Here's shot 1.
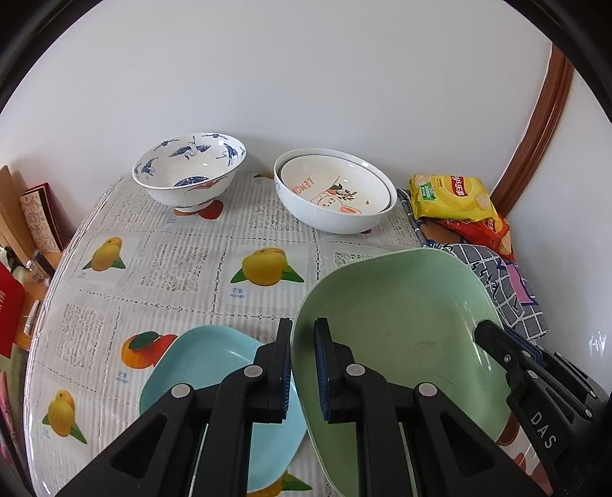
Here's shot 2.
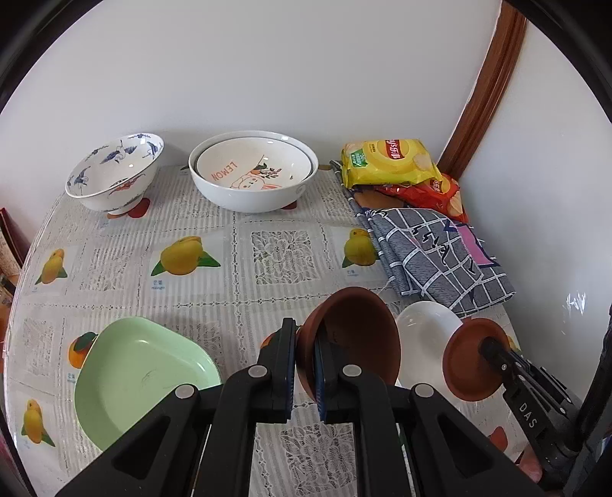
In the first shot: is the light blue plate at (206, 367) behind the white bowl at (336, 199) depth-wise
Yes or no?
No
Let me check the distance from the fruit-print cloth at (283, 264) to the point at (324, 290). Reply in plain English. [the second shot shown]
Around 61 mm.
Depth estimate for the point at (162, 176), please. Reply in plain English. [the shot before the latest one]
Depth: 330 mm.
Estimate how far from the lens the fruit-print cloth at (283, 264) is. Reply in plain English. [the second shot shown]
I'd say 297 mm.
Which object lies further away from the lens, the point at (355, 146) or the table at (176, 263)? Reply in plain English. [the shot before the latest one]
The point at (355, 146) is more distant.
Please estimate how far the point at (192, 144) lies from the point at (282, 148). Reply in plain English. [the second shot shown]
Roughly 176 mm.
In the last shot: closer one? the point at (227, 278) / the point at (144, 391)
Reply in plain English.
The point at (144, 391) is closest.
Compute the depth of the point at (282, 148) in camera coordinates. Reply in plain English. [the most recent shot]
377 mm, roughly.
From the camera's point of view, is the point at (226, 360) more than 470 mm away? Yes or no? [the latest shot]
No
